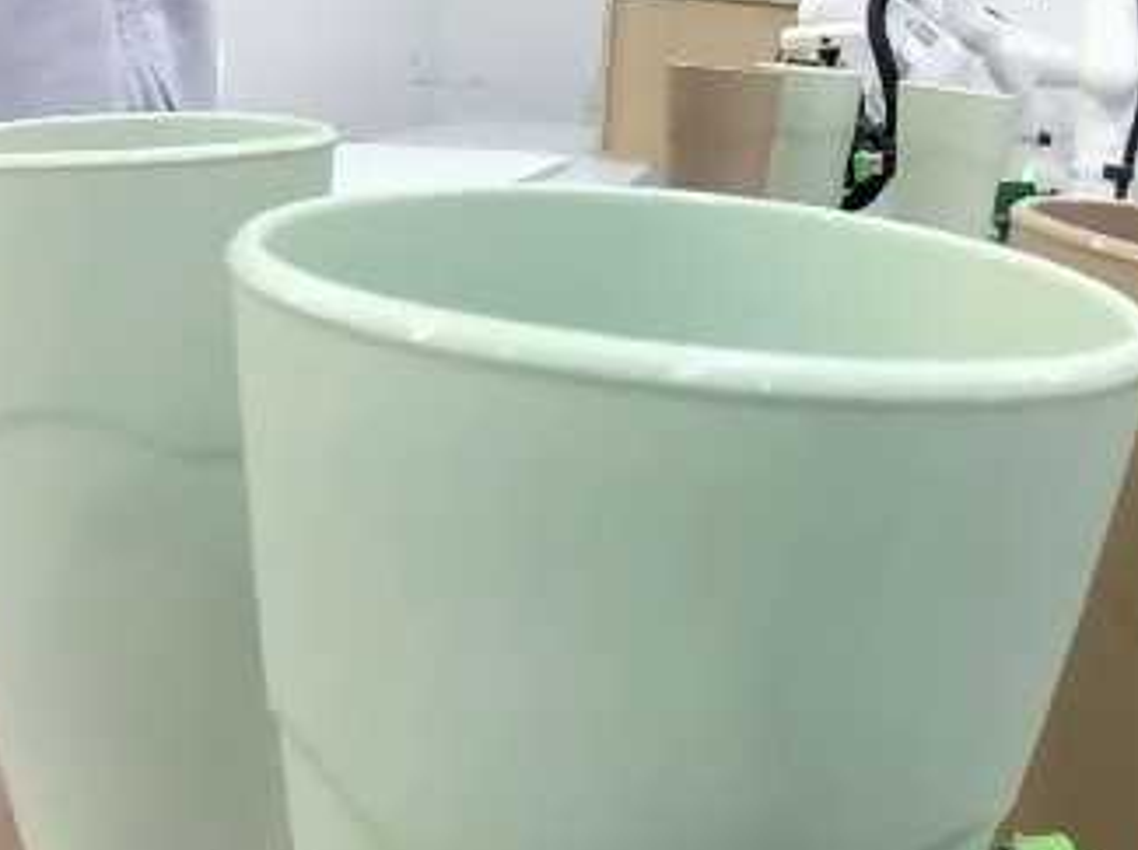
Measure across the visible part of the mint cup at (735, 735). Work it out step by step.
Physical size ≈ 5.9 cm
Endpoints: (288, 767), (1042, 714)
Size in the image = sqrt((1042 - 288)^2 + (767 - 714)^2) = 756 px
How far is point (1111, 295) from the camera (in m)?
0.10
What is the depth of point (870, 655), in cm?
7.6
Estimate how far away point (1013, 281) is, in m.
0.11
